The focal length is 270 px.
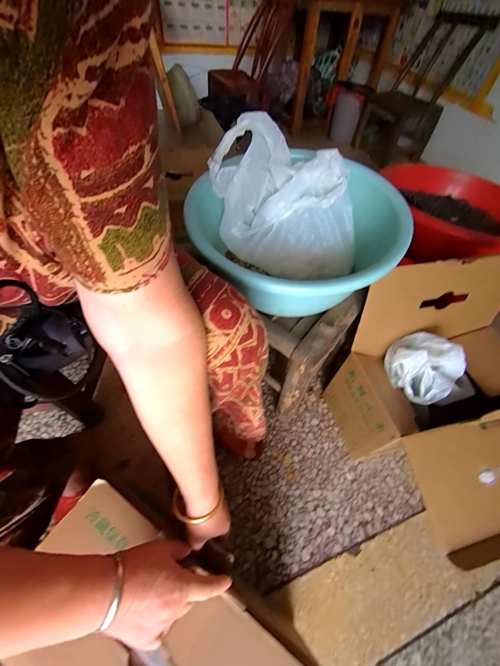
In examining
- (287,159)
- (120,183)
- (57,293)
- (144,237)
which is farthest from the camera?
(287,159)

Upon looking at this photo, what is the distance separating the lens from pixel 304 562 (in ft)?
1.759

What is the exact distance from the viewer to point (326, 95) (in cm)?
192.5

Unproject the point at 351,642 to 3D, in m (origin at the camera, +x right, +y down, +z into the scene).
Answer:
(0.178, 0.545, 0.475)

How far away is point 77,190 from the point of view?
0.152 metres

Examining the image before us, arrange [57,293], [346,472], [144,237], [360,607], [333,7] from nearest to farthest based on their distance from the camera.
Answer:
[144,237] < [57,293] < [360,607] < [346,472] < [333,7]

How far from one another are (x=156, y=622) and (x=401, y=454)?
0.607m

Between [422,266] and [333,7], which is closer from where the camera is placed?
[422,266]

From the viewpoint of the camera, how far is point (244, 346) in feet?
0.956

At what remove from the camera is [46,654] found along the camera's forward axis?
0.973 ft

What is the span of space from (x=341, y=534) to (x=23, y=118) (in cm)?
74.6

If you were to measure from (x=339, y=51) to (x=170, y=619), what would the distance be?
105.30 inches

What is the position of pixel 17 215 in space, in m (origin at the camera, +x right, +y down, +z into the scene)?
(-0.148, -0.075, 0.172)

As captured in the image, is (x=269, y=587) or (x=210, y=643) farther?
(x=269, y=587)

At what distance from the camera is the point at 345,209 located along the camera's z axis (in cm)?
48.8

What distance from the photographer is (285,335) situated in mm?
493

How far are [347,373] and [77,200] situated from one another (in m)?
0.560

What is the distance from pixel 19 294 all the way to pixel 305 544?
0.647 metres

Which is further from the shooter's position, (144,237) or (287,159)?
(287,159)

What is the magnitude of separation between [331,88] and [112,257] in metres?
2.508

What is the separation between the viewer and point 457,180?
2.953 feet

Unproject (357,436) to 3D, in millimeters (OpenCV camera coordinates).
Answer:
(234, 228, 591)

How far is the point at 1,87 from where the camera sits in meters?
0.121
